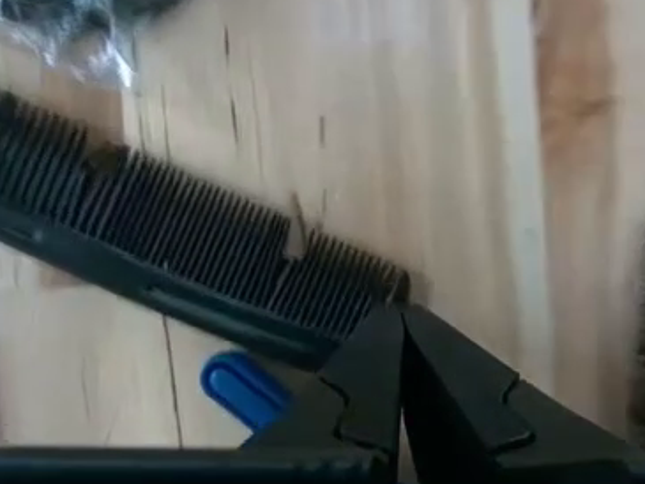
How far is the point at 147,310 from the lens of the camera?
12.3cm

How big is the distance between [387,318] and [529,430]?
0.039 meters

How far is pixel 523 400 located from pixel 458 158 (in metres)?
0.061

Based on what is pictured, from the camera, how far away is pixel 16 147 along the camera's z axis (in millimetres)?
121

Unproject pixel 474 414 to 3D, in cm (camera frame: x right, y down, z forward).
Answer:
(1.7, 2.0, 6.5)

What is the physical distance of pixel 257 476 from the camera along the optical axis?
0.035 metres

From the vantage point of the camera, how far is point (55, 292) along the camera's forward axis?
124 mm

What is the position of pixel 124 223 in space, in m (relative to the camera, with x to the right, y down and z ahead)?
(-0.040, -0.004, 0.118)

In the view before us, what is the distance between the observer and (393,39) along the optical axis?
11.7 cm

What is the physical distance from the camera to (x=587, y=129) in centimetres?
11.3

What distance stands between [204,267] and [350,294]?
30 millimetres

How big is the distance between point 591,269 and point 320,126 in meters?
0.063

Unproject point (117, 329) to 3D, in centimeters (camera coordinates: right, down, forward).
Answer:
(-4.3, 1.9, 12.3)

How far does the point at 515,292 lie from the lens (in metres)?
0.115

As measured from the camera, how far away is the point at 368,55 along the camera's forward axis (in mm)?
117

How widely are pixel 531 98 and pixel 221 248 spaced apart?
7.0cm

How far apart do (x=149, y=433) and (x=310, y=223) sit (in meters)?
0.056

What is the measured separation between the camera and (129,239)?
0.388ft
